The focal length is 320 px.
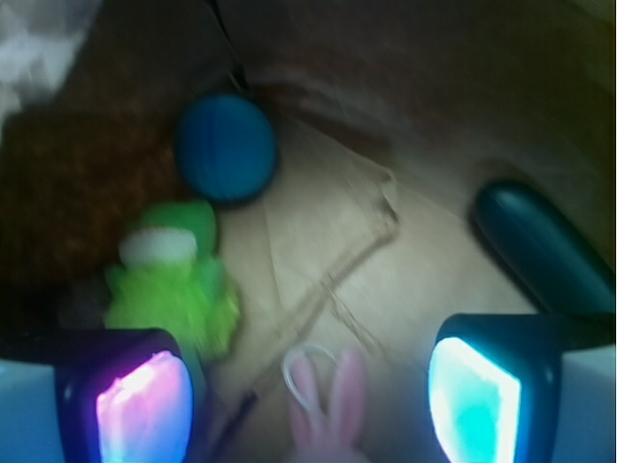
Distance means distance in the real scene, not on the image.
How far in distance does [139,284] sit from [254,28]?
9.9 cm

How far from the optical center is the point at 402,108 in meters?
0.127

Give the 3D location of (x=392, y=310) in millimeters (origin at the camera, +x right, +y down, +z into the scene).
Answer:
(39, 29, 123)

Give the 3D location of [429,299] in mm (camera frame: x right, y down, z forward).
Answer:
(53, 25, 123)

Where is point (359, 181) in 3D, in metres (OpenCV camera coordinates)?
(0.028, -0.023, 0.135)

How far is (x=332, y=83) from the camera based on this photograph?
0.131 m

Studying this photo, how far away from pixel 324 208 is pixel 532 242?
0.079m

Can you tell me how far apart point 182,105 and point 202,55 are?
0.069ft

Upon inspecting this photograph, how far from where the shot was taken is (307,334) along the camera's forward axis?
121 mm

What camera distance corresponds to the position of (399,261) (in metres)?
0.128

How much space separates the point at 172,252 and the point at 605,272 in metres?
0.153

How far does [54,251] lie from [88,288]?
0.022 m

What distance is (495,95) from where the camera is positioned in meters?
0.104

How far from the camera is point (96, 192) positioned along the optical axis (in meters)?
0.125

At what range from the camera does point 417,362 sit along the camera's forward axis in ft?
0.383

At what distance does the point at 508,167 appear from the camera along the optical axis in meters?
0.120

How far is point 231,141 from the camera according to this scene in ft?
0.388

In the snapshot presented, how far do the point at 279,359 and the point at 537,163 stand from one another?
0.400ft
